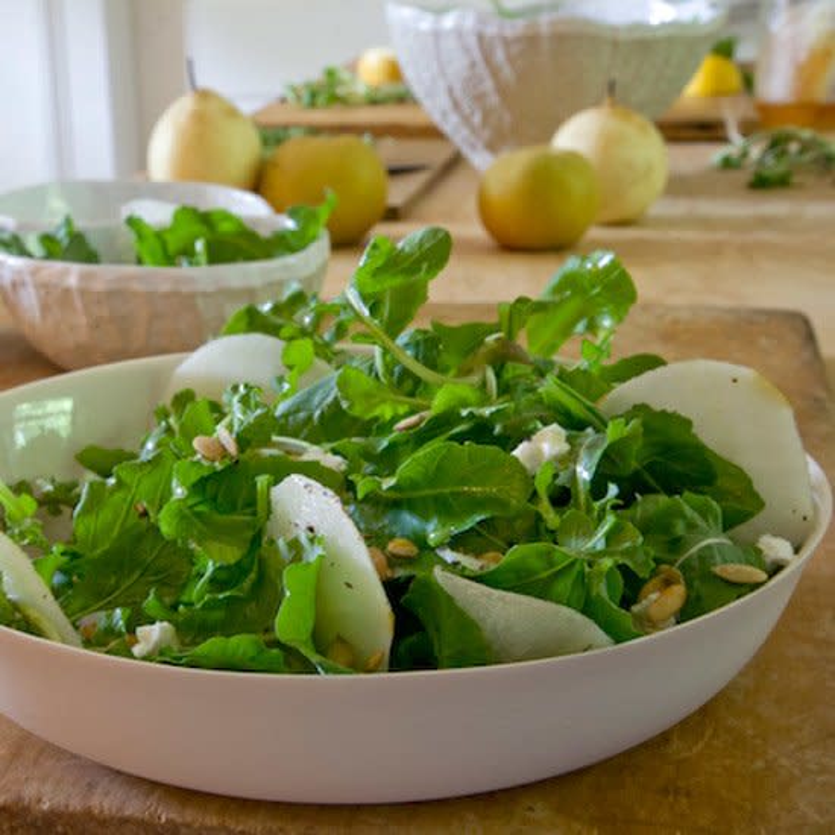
Verify: width of the yellow pear near (205, 143) > 0.3 feet? No
To pick up the whole asian pear near (330, 175), how wide is it across, in feet? Tell me briefly. The whole asian pear near (330, 175) is roughly 0.3 feet across.
closer one? the yellow pear near (205, 143) / the sliced pear near (735, 434)
Use a full sentence. For the yellow pear near (205, 143) versus the sliced pear near (735, 434), closer to the camera is the sliced pear.
Estimate the camera's range to the toasted seed near (740, 573). In feet, please. Use a full sentence. Seen from the camera, the toasted seed near (740, 573) lies at a depth of 2.8 feet.
